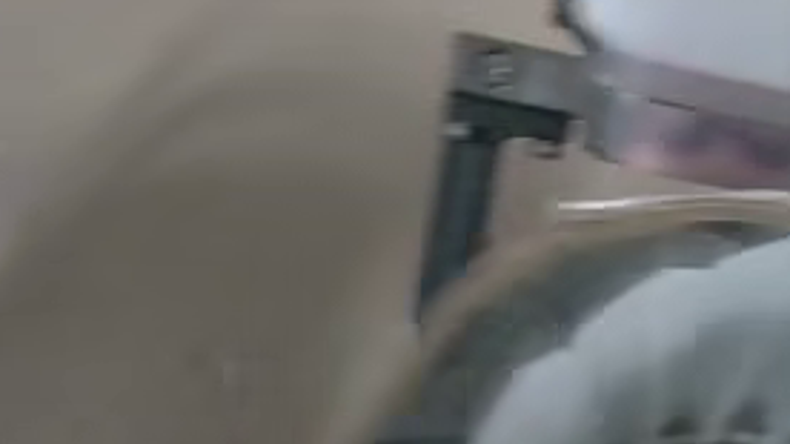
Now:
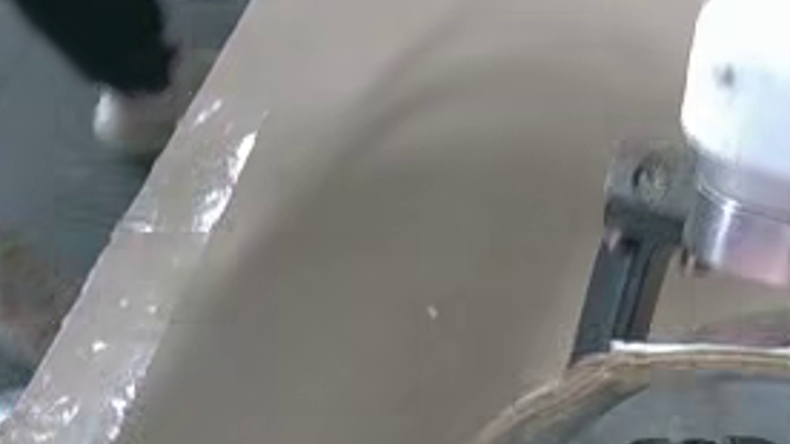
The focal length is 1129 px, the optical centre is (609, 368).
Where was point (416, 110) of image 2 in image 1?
[183, 139]
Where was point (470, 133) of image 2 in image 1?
[249, 163]
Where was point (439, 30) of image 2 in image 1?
[200, 51]
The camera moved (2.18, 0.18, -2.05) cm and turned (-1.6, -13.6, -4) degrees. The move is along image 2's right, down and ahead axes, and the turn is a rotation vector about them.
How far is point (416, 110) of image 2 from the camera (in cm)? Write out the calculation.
Match in image 1: (183, 139)
Lens distortion: small
With the camera's turn undone = (183, 139) rotated by (1.6, 13.6, 4) degrees = (484, 101)
Shift in x = 484 - 416 = 68 px
Pixels from centre = 484 - 609 = -125 px
Depth = (focal length * move right - pixels from centre * move ahead) / shift = (1129 * 2.18 - (-125) * (-2.05)) / 68 = (2461.22 - 256.25) / 68 = 2204.97 / 68 = 32.4 cm
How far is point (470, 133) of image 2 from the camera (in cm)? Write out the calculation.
Match in image 1: (249, 163)
Lens distortion: small
With the camera's turn undone = (249, 163) rotated by (1.6, 13.6, 4) degrees = (542, 125)
Shift in x = 542 - 470 = 72 px
Pixels from centre = 542 - 609 = -67 px
Depth = (focal length * move right - pixels from centre * move ahead) / shift = (1129 * 2.18 - (-67) * (-2.05)) / 72 = (2461.22 - 137.35) / 72 = 2323.87 / 72 = 32.3 cm
